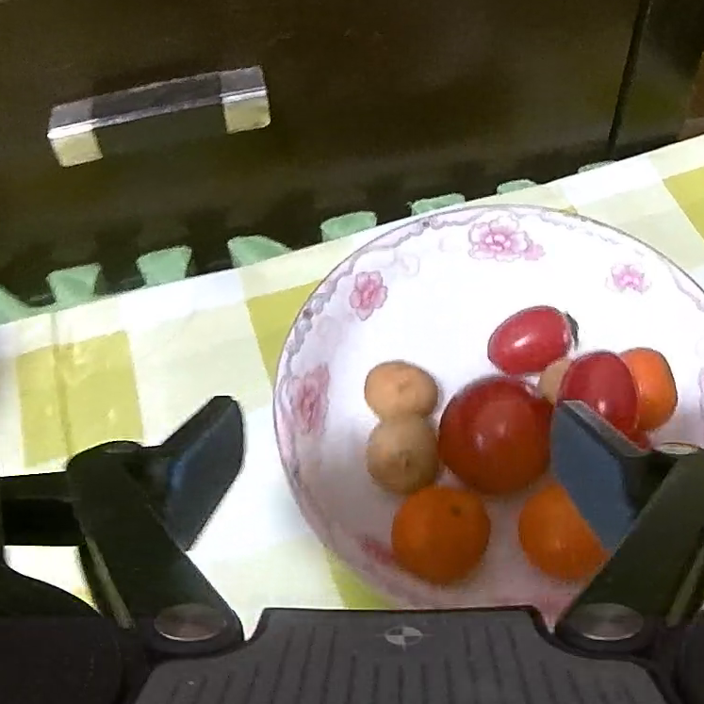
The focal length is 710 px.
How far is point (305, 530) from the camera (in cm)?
24.7
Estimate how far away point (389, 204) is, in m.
0.359
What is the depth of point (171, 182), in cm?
30.9
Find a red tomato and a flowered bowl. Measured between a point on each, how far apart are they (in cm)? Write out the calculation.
Red tomato: at (496, 424), depth ≈ 23.1 cm
Flowered bowl: at (422, 292), depth ≈ 30.3 cm
Difference in the image plane ≈ 4.6 cm
Depth difference = 30.3 - 23.1 = 7.2 cm
Straight-line distance = √(difference in the image plane² + depth difference²) = √(4.6² + 7.2²) = 8.5 cm
